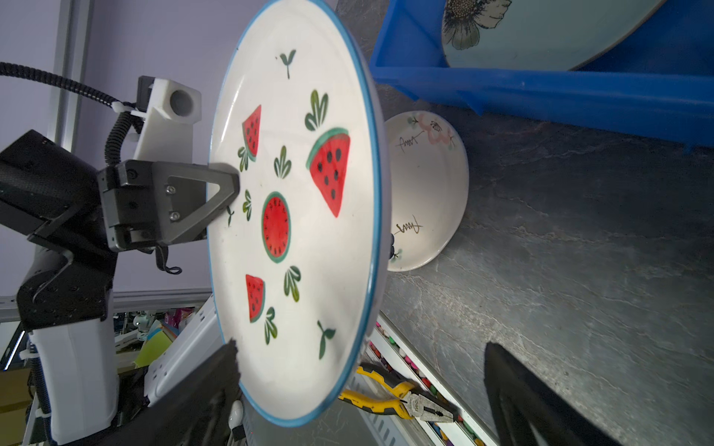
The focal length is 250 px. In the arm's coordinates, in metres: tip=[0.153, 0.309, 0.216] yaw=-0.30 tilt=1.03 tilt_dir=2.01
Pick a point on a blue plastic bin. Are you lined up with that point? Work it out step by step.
Blue plastic bin: at (658, 103)
Where the gripper would land if lowered straight down: (358, 358)
Offset right in the picture ≈ 0.096 m
Offset up in the picture ≈ 0.104 m
Picture right, in the arm's axes = (cos(yaw), sin(yaw)) = (cos(-0.30), sin(-0.30)) = (0.955, -0.296)
Picture up, in the arm's axes = (-sin(yaw), cos(yaw)) = (0.296, 0.955)
Move = offset right × picture right + offset up × picture up = 0.096 × (0.955, -0.296) + 0.104 × (0.296, 0.955) = (0.122, 0.071) m
Goal = tip + move = (0.153, 0.309) + (0.122, 0.071) = (0.275, 0.380) m
Distance to move = √(0.122² + 0.071²) = 0.141 m
Lined up (within 0.02 m)? 0.141 ≥ 0.02, so no
